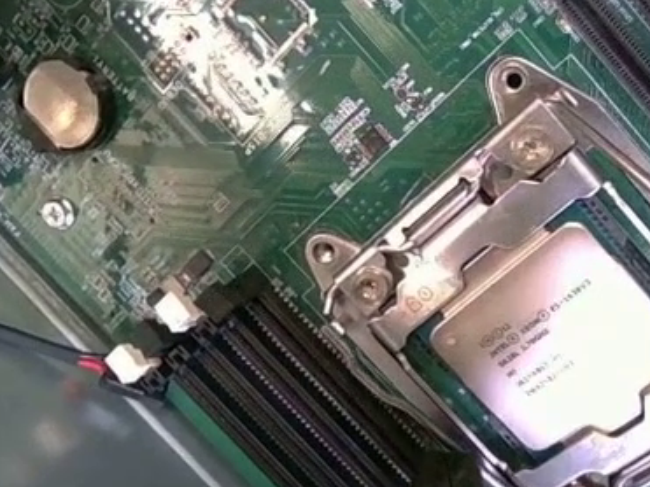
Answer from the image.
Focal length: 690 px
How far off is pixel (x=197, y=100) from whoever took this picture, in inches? Roughly 6.5 in
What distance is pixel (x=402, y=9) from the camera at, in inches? Roughly 5.7 in
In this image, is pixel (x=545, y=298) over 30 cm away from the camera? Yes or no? No
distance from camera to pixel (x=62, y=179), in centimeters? Roughly 18.0 cm
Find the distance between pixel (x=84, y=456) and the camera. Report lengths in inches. Roughly 6.4 in
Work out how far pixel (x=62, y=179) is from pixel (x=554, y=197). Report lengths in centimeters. Roughly 12.0 cm
